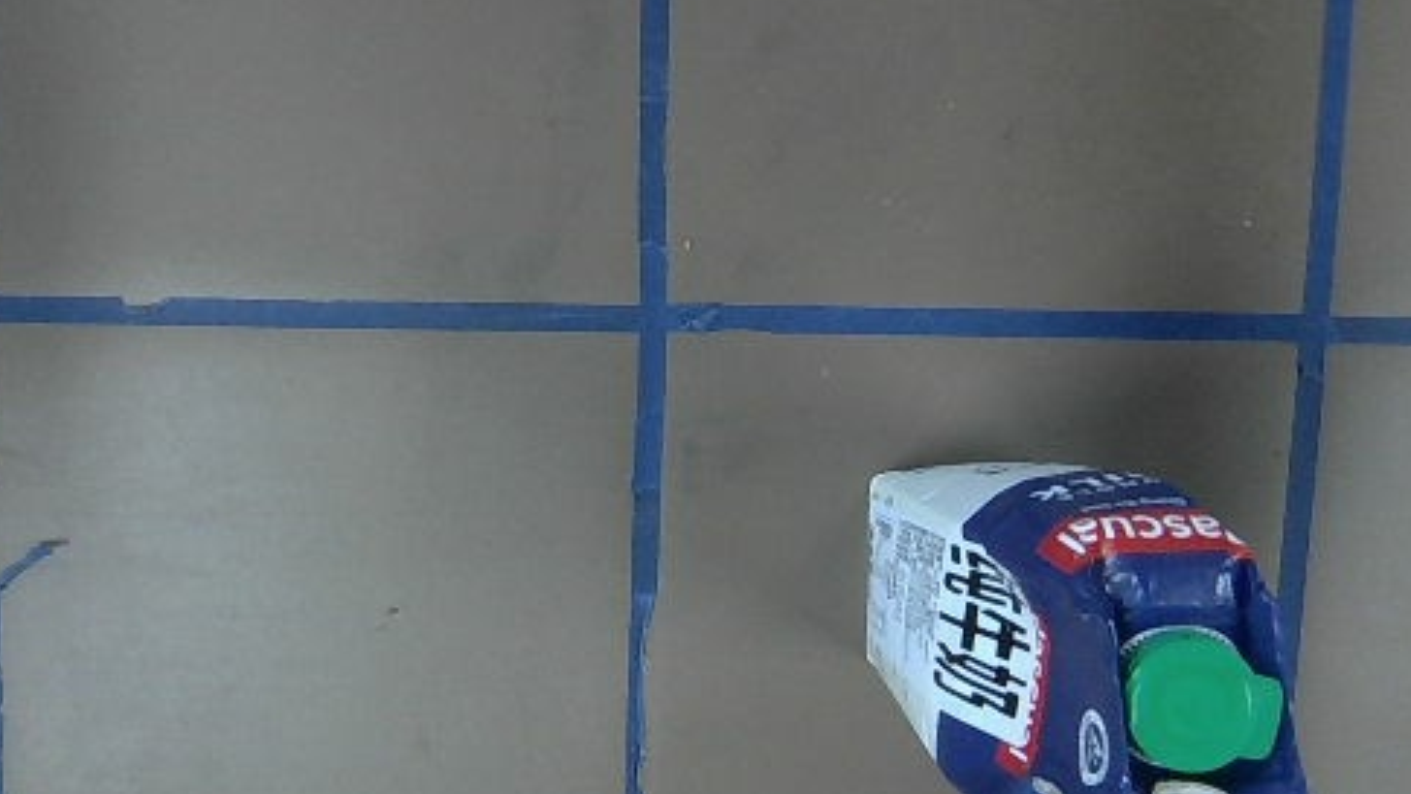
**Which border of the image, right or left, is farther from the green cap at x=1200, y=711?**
left

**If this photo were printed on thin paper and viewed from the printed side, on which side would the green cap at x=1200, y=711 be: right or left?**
right

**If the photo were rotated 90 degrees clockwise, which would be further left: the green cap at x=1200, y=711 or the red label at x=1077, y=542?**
the green cap

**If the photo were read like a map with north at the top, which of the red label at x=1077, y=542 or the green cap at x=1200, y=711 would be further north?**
the red label

